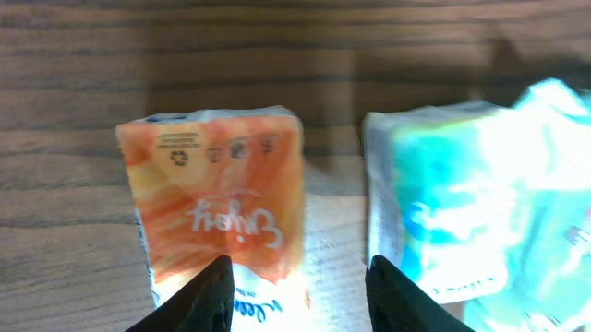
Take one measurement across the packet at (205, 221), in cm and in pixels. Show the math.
Actual size ≈ 4.9 cm
Opposite edges: (138, 225), (302, 217)
Size in pixels = √((302 − 138)² + (225 − 217)²) = 164 px
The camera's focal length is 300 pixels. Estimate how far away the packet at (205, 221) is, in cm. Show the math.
Distance = focal length × actual size ÷ size in pixels = 300 × 4.9 ÷ 164 = 9.0 cm
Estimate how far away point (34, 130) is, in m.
0.100
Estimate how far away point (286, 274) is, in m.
0.096
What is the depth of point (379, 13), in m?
0.114
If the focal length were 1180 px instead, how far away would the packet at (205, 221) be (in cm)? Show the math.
Distance = focal length × actual size ÷ size in pixels = 1180 × 4.9 ÷ 164 = 35.3 cm
